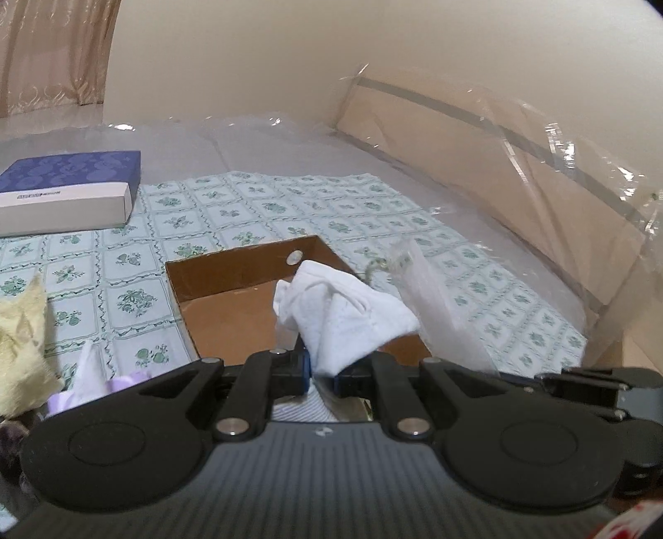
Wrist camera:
(1) Is the camera more than 140 cm away from the spot at pixel <237, 197>?
(A) No (B) Yes
Solution: (A)
(2) Depth to the spot at pixel <497, 390>, please.
(A) 14.0 cm (B) 57.6 cm (C) 6.9 cm (D) 28.4 cm
Solution: (C)
(3) Find the distance between the blue patterned box at <66, 199> and the camera.
(A) 61.8 cm (B) 36.1 cm
Solution: (B)
(4) Camera-to-spot at pixel <158, 413> range?
(A) 2.7 cm (B) 5.8 cm
Solution: (B)
(5) Please tell me whether the spot at pixel <364, 232> or the spot at pixel <173, 62> is farther from the camera.
(A) the spot at pixel <364, 232> (B) the spot at pixel <173, 62>
Solution: (B)
